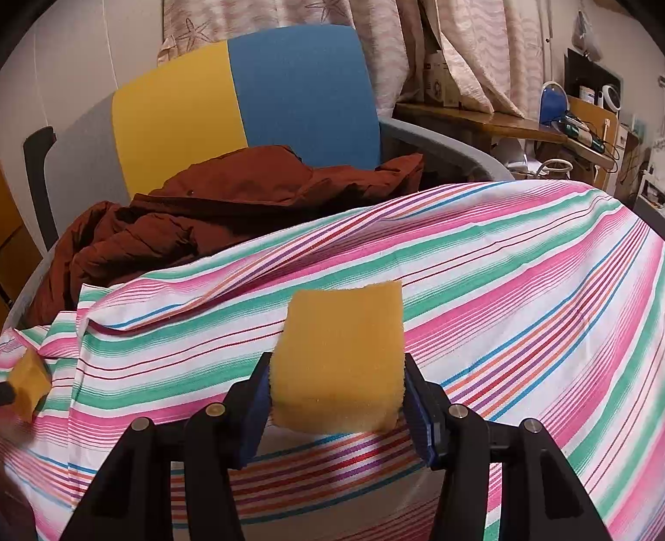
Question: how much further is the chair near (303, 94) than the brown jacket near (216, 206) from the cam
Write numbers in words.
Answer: Twelve inches

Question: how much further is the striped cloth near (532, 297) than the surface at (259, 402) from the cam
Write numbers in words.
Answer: Two inches

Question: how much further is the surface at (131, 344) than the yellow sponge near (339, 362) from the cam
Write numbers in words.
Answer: Two inches

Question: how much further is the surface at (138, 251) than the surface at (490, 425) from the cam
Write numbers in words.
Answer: Eight inches

